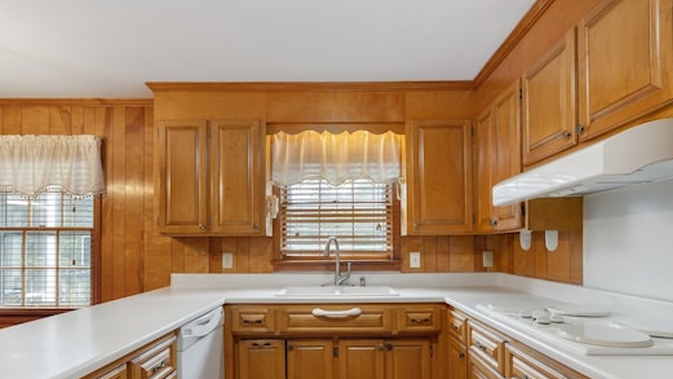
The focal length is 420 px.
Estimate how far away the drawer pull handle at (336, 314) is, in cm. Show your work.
Endpoints: (311, 313), (362, 313)
True size ~ 31.5 cm
Size in the image = 362 - 311 = 51 px
Distance from the camera = focal length * true size / size in the image = 420 * 31.5 / 51 = 259.4 cm
